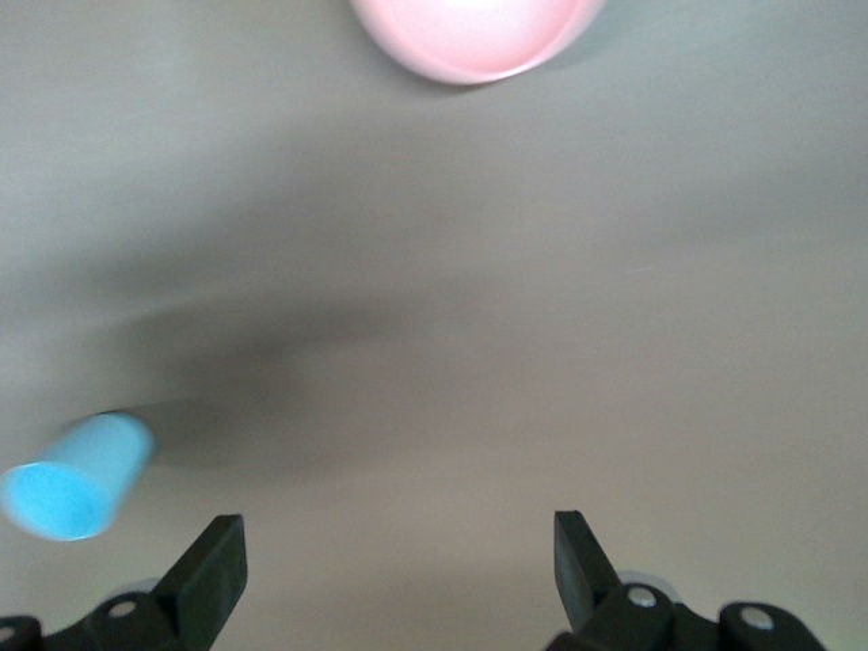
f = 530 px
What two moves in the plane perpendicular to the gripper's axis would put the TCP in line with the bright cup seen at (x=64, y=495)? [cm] left 27.3 cm, down 9.6 cm
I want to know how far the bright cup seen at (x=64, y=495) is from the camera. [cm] 39.8 cm
